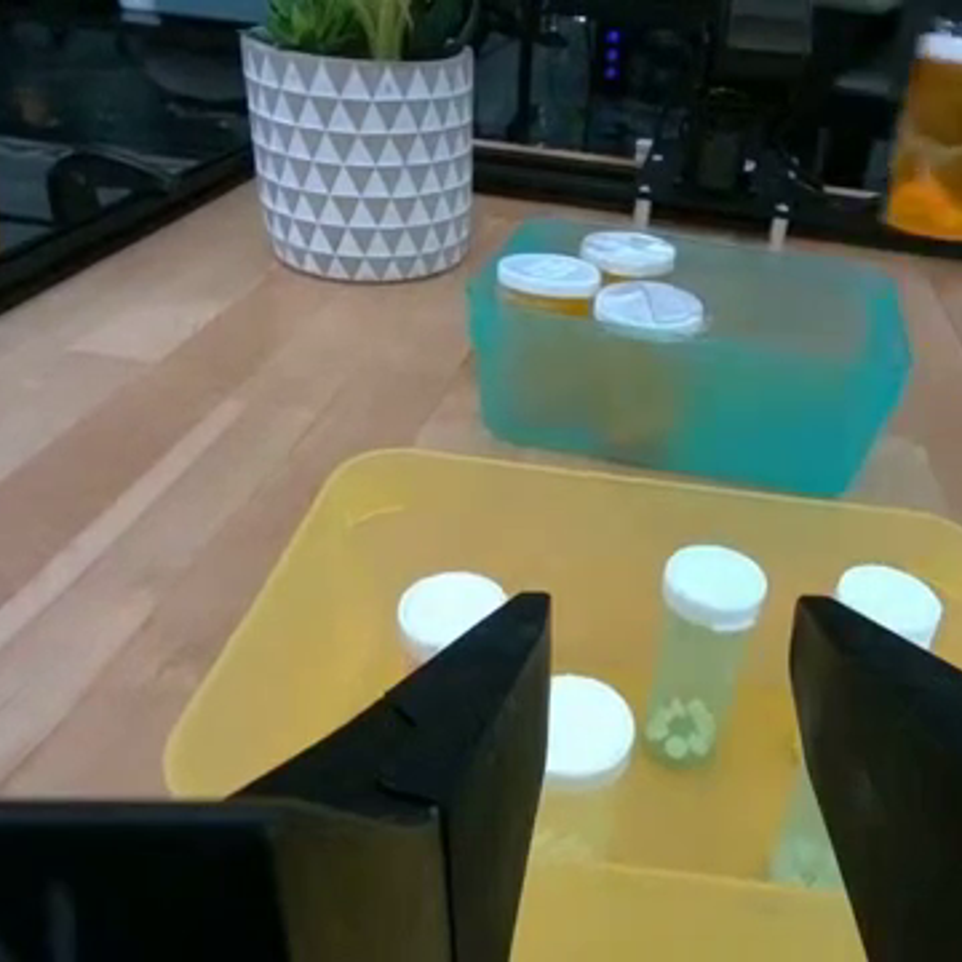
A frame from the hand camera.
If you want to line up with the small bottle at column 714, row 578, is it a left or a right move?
Right, as far as I can tell.

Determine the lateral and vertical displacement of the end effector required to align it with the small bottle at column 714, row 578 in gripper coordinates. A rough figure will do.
Shift 2 cm to the right and 4 cm down.

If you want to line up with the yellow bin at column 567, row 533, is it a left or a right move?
Left, as far as I can tell.

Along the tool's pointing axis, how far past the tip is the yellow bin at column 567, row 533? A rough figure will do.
Around 15 cm to go.

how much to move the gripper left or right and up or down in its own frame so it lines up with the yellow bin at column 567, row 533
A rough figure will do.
The sideways and vertical offset from the gripper's axis to the yellow bin at column 567, row 533 is 2 cm to the left and 5 cm down.

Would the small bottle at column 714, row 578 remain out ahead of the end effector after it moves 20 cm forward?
no

